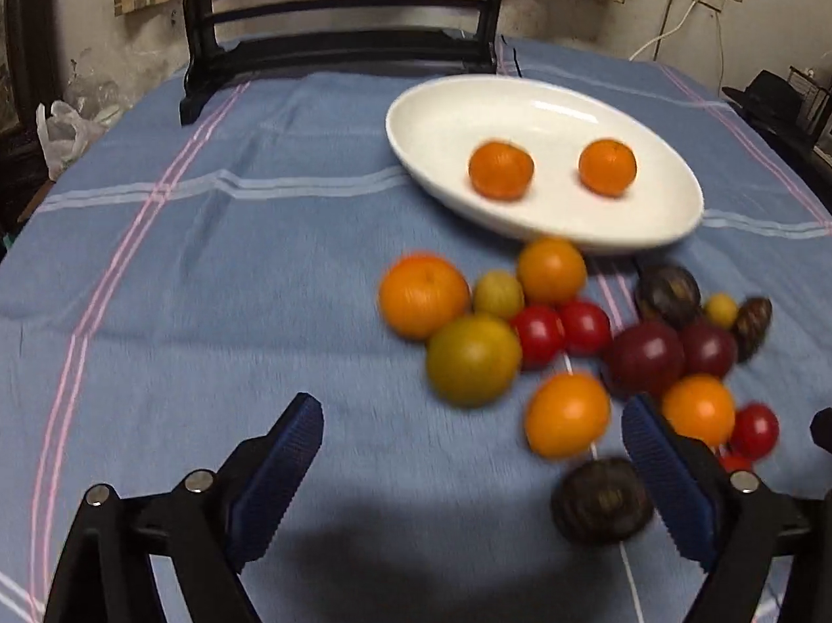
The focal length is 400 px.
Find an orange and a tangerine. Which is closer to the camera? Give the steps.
Orange: at (424, 292), depth ≈ 18.0 cm
Tangerine: at (501, 167), depth ≈ 24.8 cm
Compare the depths: 18.0 < 24.8
Answer: orange
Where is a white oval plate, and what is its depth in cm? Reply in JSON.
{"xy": [435, 126], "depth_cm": 32.2}
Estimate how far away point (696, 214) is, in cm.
25.0
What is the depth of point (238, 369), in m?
0.17
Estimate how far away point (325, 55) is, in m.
0.38
